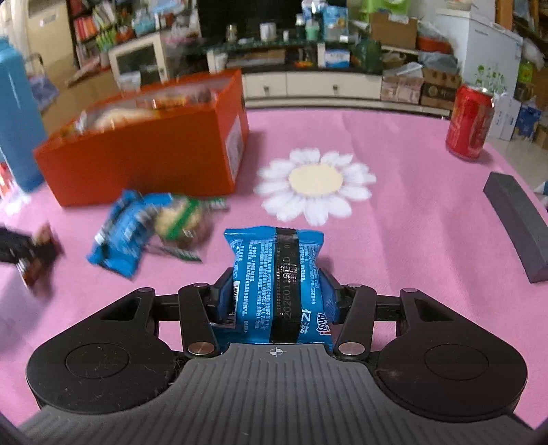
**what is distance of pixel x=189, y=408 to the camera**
Approximately 3.9 centimetres.

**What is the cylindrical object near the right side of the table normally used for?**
It looks like a can, which is normally used to hold a drink.

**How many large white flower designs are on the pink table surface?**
Just one

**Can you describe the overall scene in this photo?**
A black gripper reaches over a pink tabletop towards a shiny wrapped packet. Other small packets and a reddish-brown box filled with items sit further back on the left, with a can on the right. Behind the table are cabinets or shelves with assorted clutter.

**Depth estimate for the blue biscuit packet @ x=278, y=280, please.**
Its depth is about 12.2 centimetres.

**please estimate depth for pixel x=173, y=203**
Looks like 23.9 centimetres.

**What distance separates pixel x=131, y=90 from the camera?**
Approximately 142.1 centimetres.

